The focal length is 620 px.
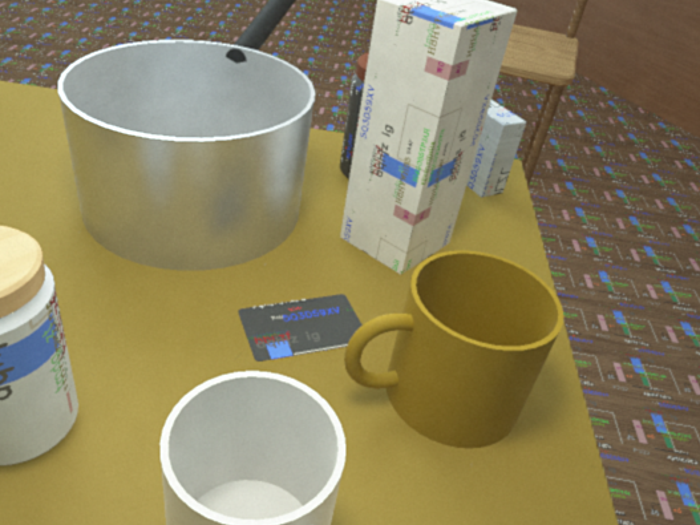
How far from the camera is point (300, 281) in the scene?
1.614 feet

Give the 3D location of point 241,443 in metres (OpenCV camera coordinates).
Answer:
(-0.057, 0.094, 0.319)

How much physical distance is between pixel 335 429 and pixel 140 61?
1.382 ft

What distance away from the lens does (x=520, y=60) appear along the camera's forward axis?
1.78 m

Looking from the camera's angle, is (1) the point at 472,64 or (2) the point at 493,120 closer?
(1) the point at 472,64

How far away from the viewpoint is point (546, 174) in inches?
89.32

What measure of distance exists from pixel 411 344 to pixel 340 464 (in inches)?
4.80

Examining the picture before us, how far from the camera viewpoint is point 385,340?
0.45 meters

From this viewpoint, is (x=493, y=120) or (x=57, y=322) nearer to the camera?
(x=57, y=322)

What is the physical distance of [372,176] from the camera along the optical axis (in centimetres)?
49.4

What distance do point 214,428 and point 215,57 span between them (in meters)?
0.39

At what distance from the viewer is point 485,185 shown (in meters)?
0.63

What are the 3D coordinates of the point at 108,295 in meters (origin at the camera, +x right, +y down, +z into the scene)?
(-0.179, 0.025, 0.447)

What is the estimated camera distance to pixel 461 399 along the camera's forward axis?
0.36 metres

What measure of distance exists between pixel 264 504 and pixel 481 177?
408 millimetres

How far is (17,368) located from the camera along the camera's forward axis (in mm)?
290

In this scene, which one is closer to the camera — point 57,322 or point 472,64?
point 57,322

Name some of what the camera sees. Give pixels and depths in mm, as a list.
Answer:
- pot [190,180]: 432 mm
- mug [456,368]: 349 mm
- box [421,120]: 443 mm
